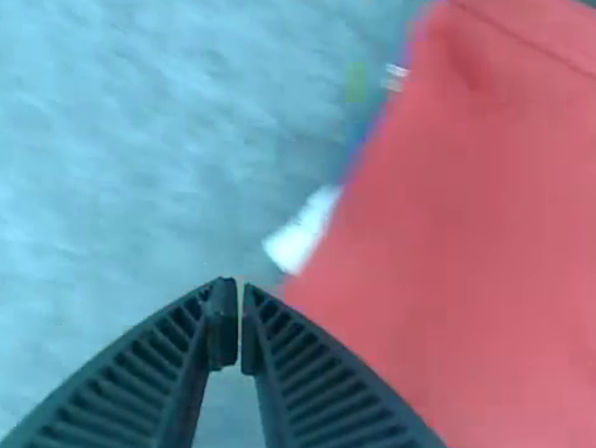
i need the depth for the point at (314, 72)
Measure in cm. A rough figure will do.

27cm

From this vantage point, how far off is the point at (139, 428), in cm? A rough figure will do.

9cm

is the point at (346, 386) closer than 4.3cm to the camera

no

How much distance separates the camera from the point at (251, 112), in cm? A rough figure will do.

26cm

